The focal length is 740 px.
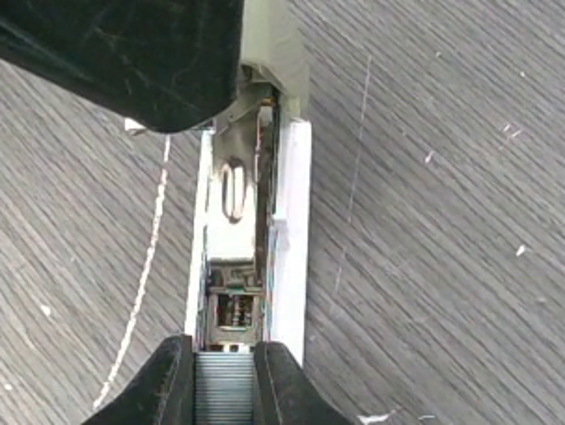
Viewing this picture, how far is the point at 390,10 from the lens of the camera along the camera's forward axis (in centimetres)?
22.1

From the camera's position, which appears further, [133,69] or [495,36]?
[495,36]

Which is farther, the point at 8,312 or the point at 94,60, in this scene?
the point at 8,312

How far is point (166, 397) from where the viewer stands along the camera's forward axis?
0.349 ft

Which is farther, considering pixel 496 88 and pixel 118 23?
pixel 496 88

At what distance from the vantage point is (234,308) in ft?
0.505

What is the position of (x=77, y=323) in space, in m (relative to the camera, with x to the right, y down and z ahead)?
(-0.056, 0.030, 0.197)

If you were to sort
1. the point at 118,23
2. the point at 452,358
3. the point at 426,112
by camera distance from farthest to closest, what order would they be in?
the point at 426,112, the point at 452,358, the point at 118,23

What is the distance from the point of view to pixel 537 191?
19.8 centimetres

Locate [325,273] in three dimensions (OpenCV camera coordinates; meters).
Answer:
(0.011, 0.016, 0.195)

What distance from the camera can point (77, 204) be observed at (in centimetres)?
20.9

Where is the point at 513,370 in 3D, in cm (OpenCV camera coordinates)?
(5.7, 3.9, 18.3)

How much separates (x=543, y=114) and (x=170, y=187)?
104 mm

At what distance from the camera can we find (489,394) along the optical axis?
18.1cm

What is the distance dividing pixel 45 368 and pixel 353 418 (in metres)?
0.083

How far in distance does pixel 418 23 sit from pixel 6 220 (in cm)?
13.2

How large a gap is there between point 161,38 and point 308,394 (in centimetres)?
5.8

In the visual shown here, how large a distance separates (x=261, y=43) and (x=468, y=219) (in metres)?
0.083

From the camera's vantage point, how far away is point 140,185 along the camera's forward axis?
8.23 inches

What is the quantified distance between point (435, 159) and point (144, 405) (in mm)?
126

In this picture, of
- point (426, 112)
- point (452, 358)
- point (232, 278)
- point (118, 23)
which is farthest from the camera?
point (426, 112)

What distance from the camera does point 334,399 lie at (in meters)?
0.184

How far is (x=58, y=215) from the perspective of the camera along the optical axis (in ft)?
0.683
